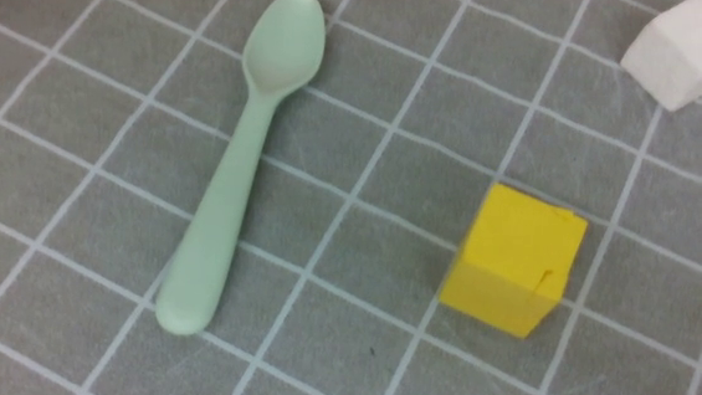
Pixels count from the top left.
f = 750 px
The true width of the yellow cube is 1.4 inches.
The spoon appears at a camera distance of 12.8 inches.
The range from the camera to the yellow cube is 10.0 inches.
